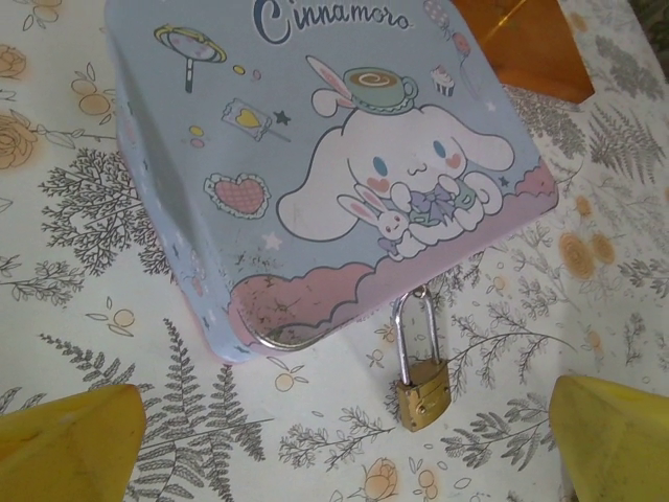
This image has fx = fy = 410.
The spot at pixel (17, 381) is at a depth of 5.7 in.
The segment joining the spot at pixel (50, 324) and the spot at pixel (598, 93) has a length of 20.7 in.
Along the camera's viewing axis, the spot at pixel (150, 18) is 5.1 in out.
